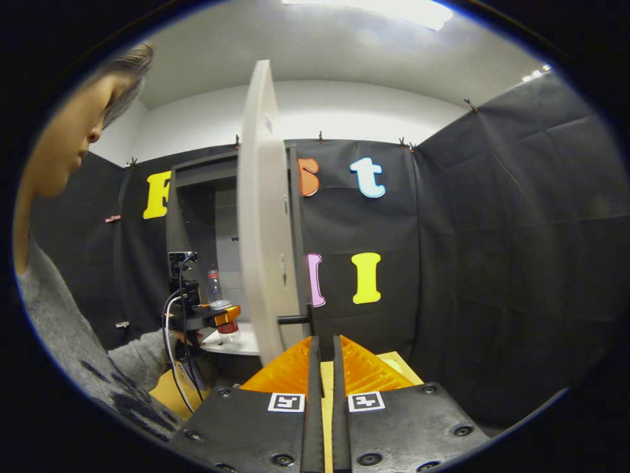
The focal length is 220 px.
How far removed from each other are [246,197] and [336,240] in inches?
38.94

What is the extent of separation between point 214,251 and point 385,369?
2.720 feet

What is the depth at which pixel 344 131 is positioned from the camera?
1251mm

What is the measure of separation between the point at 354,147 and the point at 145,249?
4.774ft

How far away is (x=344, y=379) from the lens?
0.250 feet

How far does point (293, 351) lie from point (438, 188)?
123.0 cm

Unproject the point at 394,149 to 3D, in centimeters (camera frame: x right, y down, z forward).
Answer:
(52.3, -66.7, 123.4)

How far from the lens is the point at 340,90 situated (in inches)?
51.44

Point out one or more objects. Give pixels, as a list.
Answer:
- open door (260, 217)

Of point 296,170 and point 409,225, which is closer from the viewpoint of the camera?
point 296,170

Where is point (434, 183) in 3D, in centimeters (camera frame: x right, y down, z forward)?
(69.5, -35.6, 105.4)

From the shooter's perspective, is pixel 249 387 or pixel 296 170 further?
pixel 296 170

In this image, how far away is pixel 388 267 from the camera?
44.87 inches

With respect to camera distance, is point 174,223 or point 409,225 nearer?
point 174,223

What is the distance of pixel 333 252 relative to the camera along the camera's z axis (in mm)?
1121

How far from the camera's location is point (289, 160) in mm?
527

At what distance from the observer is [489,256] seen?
27.54 inches

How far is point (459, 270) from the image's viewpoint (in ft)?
2.898
